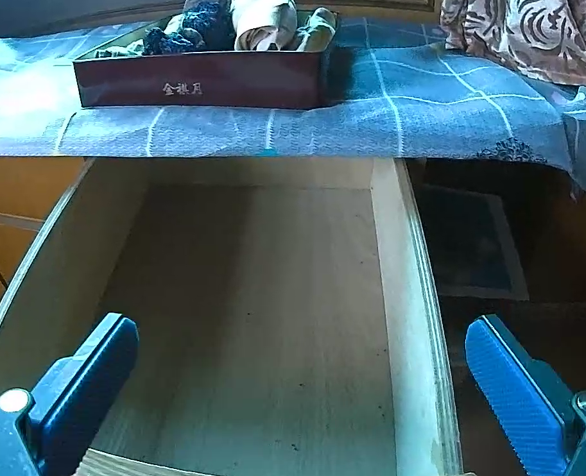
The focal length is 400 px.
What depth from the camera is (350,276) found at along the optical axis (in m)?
0.414

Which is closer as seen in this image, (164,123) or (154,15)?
(164,123)

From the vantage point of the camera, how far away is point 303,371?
13.50 inches

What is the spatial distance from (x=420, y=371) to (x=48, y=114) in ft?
1.388

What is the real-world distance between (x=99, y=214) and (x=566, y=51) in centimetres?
62.5

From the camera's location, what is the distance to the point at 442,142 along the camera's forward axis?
0.305 m

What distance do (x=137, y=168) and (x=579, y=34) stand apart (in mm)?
614

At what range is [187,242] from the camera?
17.93 inches

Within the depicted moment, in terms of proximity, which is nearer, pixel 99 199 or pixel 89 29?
pixel 99 199

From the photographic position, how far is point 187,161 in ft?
1.684

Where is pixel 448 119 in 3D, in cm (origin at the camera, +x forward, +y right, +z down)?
(31.6, 13.6, -10.1)

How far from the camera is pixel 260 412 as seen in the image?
1.038 ft

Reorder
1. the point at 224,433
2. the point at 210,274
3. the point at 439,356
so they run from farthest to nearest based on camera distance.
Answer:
the point at 210,274, the point at 224,433, the point at 439,356

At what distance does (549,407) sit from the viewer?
2.80 inches

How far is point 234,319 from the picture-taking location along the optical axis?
1.258 feet

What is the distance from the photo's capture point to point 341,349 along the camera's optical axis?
356 millimetres

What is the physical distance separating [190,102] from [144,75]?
5.5cm

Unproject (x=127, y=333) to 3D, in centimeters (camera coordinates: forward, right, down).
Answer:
(10.9, -4.9, 3.0)

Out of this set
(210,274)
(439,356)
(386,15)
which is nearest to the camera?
(439,356)

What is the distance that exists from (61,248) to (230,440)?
22.0 centimetres

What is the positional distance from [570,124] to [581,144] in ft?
0.089

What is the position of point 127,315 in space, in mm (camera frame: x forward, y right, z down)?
(385, -171, 84)
